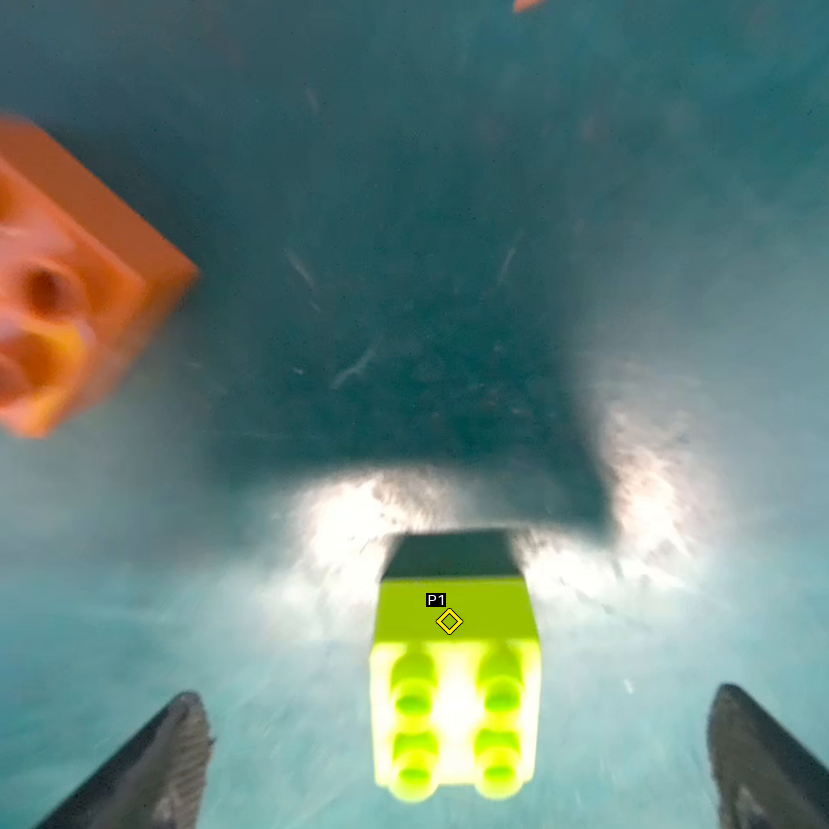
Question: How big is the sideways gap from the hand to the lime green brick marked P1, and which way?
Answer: left 0.2cm

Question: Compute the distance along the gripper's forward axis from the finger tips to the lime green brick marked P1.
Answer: roughly 1.1cm

